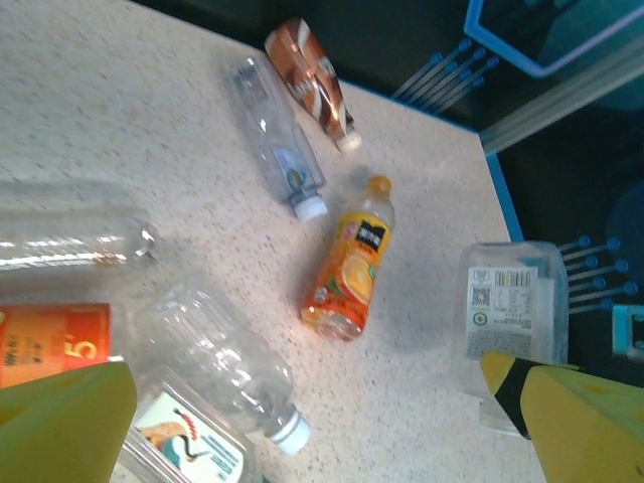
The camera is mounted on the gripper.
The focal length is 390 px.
how far ahead along the gripper direction is the white cap at 294,435
In inches, please. Just the number. -> 5.3
Identify whether the white cap at 294,435 is left or right of the gripper in the image. -> left
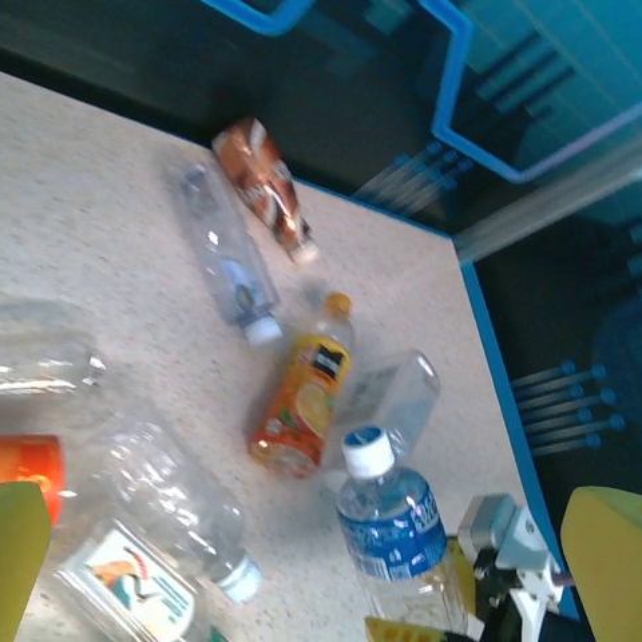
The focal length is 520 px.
how far ahead along the gripper direction is the white ribbed cap at 367,447
In inches, please. Just the number. -> 7.3
Identify whether the blue-labelled bottle at 391,520 is left or right of the gripper in the image. -> right
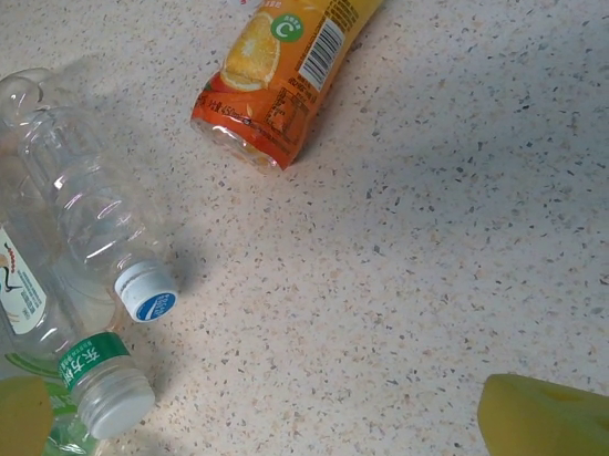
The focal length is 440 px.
how far ahead along the gripper direction is the orange-label bottle at 258,105
In inches, please. Just the number. -> 6.2
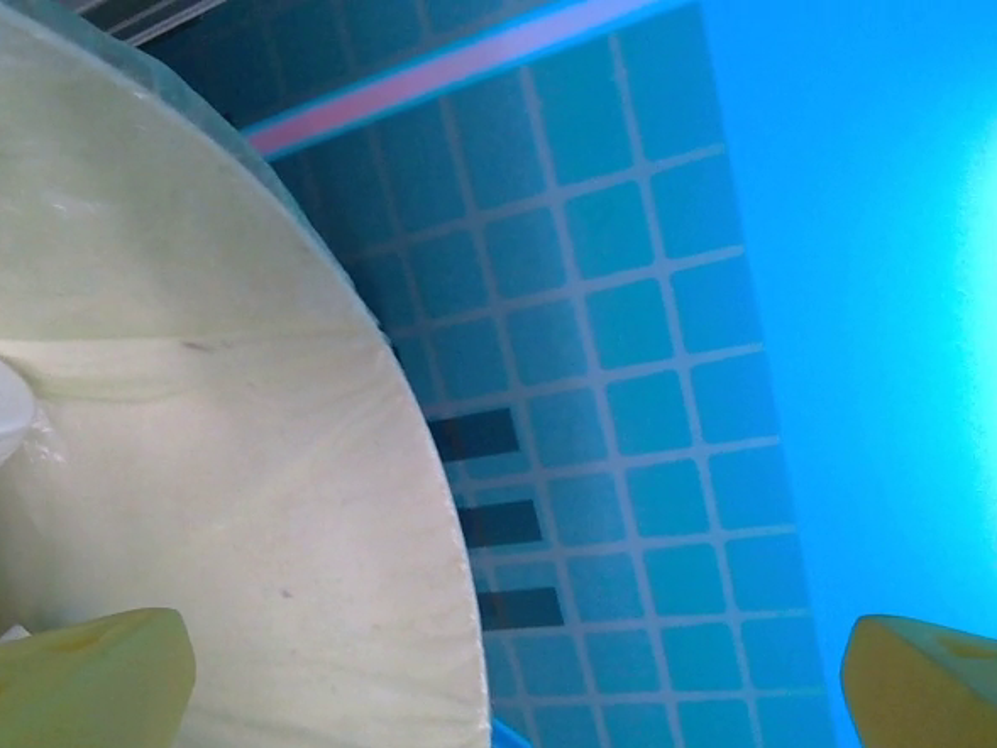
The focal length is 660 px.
how far ahead along the gripper direction is the white cap
In inches, please. Just the number. -> 3.4
